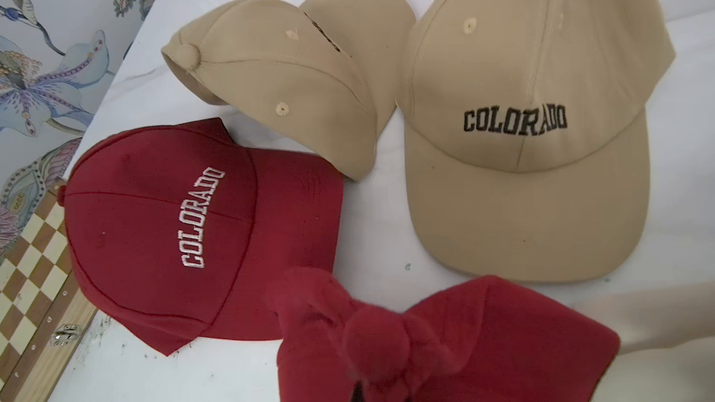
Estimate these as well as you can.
Measured across, the dark red cap near (x=193, y=215) comes to 20 centimetres.
